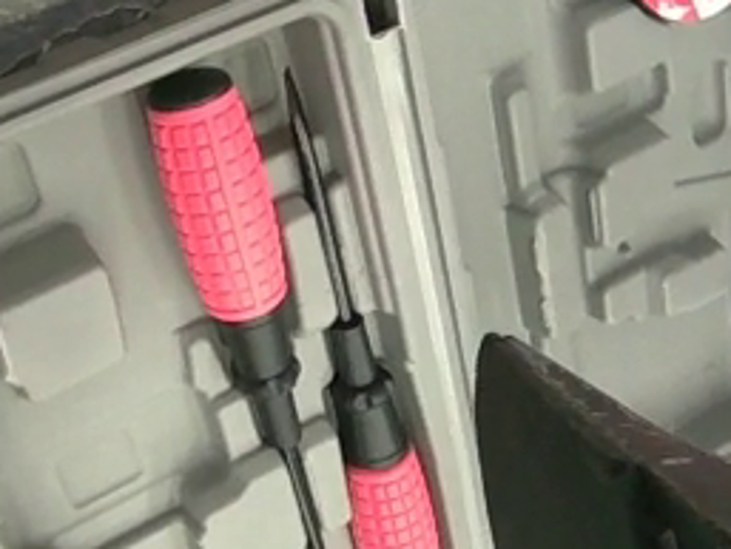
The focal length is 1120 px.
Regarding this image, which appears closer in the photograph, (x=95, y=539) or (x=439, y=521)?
(x=95, y=539)

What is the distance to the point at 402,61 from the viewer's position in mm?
252

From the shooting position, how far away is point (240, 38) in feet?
0.735

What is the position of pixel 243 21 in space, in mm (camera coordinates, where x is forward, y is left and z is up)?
(224, 25, 51)

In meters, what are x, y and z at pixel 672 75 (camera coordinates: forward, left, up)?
(0.319, -0.083, 0.055)

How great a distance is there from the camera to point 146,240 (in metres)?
0.251

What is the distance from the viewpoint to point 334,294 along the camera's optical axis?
0.891ft

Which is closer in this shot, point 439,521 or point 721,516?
point 721,516

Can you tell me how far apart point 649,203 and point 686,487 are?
0.231 meters

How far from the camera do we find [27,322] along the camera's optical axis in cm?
22.6

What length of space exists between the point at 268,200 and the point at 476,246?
0.070 meters

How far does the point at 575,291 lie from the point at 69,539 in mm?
153

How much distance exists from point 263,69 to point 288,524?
4.53 inches

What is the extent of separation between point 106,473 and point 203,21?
0.113 meters

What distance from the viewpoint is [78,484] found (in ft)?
0.863

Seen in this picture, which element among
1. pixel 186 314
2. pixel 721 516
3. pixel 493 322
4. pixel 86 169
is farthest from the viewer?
pixel 493 322

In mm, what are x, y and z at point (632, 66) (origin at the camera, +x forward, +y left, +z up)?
(300, -69, 54)

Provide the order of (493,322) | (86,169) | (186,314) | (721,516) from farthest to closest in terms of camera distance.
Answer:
1. (493,322)
2. (186,314)
3. (86,169)
4. (721,516)

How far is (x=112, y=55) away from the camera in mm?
212

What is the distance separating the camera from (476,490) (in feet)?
1.042

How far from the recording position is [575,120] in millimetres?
304

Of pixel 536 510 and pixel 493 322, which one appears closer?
pixel 536 510

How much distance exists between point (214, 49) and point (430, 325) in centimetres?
9.8
